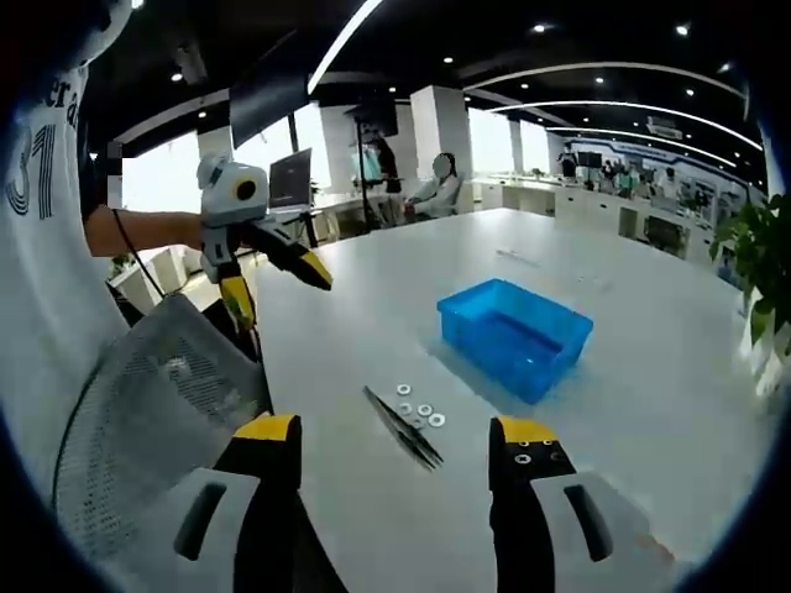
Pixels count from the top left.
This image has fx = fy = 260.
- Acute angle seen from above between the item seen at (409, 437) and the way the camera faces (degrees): 31
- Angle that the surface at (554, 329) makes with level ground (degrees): 81
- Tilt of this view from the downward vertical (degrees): 63
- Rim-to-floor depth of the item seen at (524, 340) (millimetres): 51
